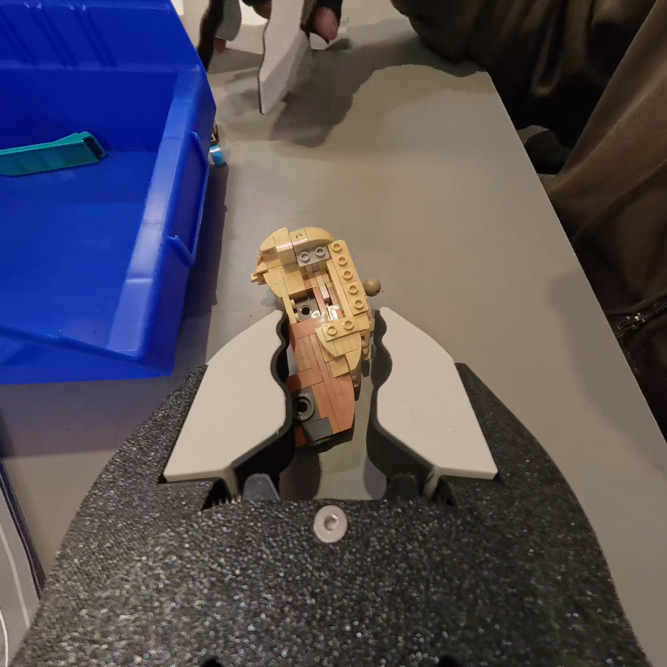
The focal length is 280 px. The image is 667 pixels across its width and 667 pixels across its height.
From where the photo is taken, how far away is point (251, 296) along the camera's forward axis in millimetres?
177

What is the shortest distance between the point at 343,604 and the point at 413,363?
0.064 meters

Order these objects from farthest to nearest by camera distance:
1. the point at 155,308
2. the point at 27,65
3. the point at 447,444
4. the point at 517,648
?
1. the point at 27,65
2. the point at 155,308
3. the point at 447,444
4. the point at 517,648

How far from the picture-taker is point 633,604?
12.5cm

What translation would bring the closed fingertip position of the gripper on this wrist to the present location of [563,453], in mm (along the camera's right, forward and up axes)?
(123, 5, -73)

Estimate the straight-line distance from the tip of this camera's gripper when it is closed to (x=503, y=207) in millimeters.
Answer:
175

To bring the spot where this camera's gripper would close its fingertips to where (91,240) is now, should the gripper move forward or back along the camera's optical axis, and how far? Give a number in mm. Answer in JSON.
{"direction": "forward", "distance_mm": 41}

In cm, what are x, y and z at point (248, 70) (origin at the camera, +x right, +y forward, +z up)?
(-8.2, 27.2, 25.6)

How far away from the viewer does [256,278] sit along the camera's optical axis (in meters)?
0.154

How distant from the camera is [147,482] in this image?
0.060 metres

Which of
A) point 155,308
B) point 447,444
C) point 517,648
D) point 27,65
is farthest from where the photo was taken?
point 27,65

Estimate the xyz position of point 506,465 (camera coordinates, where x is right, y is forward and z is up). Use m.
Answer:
(0.039, 0.063, -0.030)

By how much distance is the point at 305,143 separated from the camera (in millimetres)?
235

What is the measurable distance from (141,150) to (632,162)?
35.3 centimetres

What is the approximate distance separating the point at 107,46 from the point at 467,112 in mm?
279

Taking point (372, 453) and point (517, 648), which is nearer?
point (517, 648)

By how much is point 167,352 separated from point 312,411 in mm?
71

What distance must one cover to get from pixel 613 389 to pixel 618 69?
238 mm

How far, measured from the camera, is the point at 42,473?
0.134 metres

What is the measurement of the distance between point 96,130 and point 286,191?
0.144 meters

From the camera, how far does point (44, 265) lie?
0.176 m

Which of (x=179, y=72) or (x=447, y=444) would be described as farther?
(x=179, y=72)

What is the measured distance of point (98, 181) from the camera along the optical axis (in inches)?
8.09

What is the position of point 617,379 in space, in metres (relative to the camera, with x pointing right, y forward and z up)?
(0.168, 0.166, -0.028)

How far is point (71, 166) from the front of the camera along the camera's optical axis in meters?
0.208

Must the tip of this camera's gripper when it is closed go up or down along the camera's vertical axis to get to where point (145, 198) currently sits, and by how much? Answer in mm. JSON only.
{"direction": "up", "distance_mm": 87}

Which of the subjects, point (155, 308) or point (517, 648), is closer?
point (517, 648)
